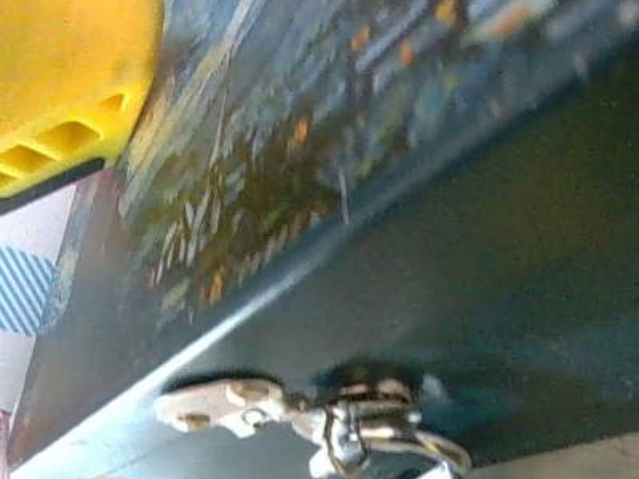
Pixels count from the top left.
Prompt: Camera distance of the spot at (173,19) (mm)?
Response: about 138 millimetres

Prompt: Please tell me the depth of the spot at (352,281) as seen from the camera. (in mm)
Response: about 61 millimetres

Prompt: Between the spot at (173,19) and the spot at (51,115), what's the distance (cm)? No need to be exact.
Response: about 3 centimetres

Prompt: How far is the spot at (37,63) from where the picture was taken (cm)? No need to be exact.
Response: about 13 centimetres

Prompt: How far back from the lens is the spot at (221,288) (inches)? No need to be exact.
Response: about 3 inches

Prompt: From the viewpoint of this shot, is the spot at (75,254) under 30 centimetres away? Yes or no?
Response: yes

